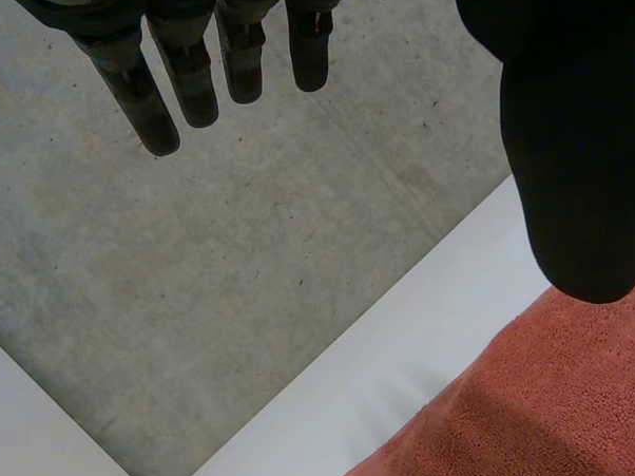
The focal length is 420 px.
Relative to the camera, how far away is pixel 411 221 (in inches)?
25.38

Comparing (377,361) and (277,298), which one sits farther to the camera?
(277,298)

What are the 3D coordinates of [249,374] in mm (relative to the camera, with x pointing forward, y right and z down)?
(605, -100, 200)

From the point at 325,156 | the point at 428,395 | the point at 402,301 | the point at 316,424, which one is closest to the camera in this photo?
the point at 428,395

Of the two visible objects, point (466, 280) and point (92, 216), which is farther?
point (92, 216)

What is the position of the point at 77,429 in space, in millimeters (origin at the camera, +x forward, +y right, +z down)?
(548, -322, 256)

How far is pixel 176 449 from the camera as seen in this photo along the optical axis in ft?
1.929

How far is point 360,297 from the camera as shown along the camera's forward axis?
0.630m

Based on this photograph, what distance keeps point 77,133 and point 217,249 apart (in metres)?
0.253

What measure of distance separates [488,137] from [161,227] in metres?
0.525

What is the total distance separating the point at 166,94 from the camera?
23.51 inches

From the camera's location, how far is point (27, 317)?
22.34 inches

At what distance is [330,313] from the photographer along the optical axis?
623mm

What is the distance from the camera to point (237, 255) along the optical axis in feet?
1.992

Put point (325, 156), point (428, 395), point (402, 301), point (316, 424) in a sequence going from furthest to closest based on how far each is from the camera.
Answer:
point (325, 156) → point (402, 301) → point (316, 424) → point (428, 395)

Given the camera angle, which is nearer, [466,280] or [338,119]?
[466,280]

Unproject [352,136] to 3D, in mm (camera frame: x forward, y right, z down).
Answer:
(636, 54, -155)

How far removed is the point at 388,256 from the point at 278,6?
1.354ft

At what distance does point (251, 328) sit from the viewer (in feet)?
1.991

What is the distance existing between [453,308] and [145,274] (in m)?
0.421

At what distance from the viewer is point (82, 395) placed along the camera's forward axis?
1.881 feet

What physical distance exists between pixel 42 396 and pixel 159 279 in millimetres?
210

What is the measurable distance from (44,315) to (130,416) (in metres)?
0.185
